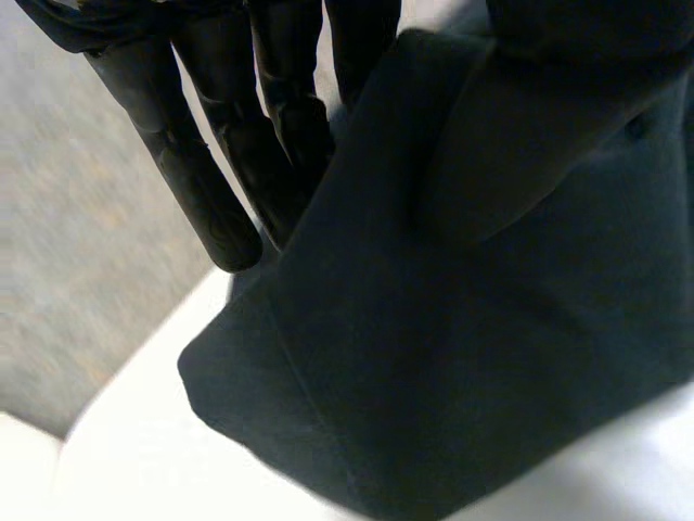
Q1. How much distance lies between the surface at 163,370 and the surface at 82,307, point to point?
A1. about 16.3 centimetres

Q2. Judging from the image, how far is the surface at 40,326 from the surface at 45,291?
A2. about 4.4 centimetres

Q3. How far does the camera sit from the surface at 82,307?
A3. about 54.0 centimetres

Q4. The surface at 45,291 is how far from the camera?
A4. about 51.8 centimetres

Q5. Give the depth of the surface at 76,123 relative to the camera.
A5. about 50.4 centimetres

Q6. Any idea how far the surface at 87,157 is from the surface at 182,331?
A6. about 24.2 centimetres

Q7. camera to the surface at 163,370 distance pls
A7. about 47.2 centimetres

